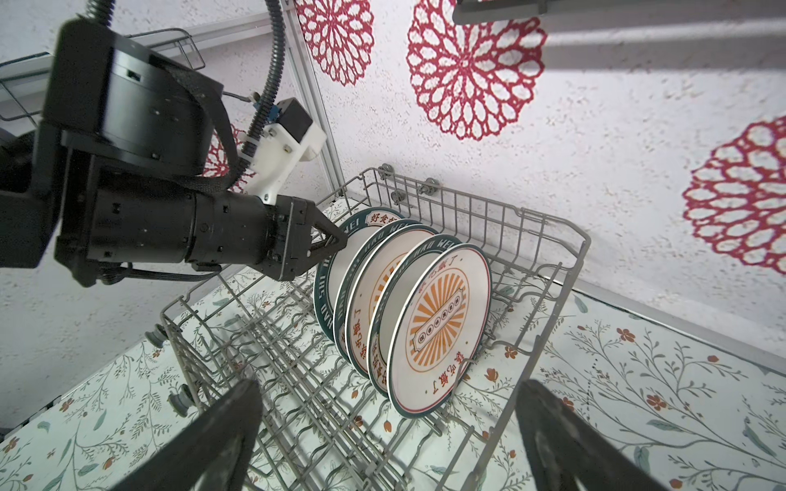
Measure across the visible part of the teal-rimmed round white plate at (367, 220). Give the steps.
Actual size: about 14.0 cm
Opposite edges: (316, 318), (378, 207)
Size in pixels = sqrt((378 - 316)^2 + (318 - 207)^2) = 127 px
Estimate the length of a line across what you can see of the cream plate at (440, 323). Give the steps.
Actual size: about 17.6 cm
Opposite edges: (410, 417), (466, 244)
Size in pixels = sqrt((466 - 410)^2 + (417 - 244)^2) = 182 px
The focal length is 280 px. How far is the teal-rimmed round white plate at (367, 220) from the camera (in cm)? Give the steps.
Depth = focal length * actual size / size in pixels = 280 * 14.0 / 127 = 30.9 cm
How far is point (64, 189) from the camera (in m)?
0.14
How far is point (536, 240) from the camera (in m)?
0.45
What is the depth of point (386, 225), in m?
0.30
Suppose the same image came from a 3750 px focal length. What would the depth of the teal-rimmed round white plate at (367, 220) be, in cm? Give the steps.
Depth = focal length * actual size / size in pixels = 3750 * 14.0 / 127 = 413.4 cm
